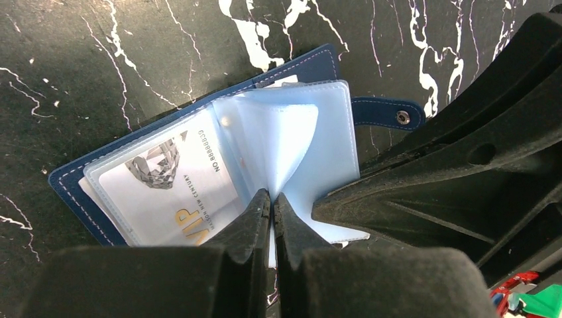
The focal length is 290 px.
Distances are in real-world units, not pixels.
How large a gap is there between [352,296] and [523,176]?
0.116 meters

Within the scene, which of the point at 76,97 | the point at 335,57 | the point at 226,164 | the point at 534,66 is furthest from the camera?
the point at 335,57

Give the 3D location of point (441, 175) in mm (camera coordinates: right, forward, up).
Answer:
(63, 109, -5)

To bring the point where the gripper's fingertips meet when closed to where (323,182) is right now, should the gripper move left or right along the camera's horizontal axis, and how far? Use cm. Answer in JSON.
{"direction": "right", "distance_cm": 2.6}

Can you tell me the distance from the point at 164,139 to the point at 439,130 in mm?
122

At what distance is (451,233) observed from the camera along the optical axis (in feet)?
0.449

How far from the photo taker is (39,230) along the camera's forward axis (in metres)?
0.125

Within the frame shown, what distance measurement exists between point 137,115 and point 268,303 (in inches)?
3.92

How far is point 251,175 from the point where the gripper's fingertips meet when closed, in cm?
1.6

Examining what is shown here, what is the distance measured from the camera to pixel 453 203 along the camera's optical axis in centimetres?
12.6

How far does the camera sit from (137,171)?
0.431 feet

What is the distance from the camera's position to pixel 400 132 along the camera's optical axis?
242 mm

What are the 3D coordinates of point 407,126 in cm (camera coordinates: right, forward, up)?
(8.2, 17.8, 2.2)

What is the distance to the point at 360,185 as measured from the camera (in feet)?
0.431

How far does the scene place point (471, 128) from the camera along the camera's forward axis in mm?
112

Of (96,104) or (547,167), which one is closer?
(547,167)

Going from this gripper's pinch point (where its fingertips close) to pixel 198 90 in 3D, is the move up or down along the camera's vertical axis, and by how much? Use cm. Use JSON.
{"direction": "up", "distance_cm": 5.3}

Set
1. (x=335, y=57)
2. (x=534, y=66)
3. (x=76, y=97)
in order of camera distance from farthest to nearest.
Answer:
(x=335, y=57) → (x=76, y=97) → (x=534, y=66)

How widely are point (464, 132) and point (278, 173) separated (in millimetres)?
79

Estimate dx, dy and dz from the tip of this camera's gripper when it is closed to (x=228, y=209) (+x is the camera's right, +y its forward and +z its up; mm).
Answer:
(-24, 10, -9)

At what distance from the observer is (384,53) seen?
0.204 metres

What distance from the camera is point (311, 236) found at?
88 millimetres

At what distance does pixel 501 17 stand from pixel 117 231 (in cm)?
36.5

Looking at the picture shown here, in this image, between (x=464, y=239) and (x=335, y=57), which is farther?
(x=335, y=57)

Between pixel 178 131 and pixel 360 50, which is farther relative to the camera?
pixel 360 50

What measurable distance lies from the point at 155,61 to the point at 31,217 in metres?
0.086

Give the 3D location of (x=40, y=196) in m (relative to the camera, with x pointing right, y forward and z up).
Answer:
(-0.101, 0.121, -0.015)
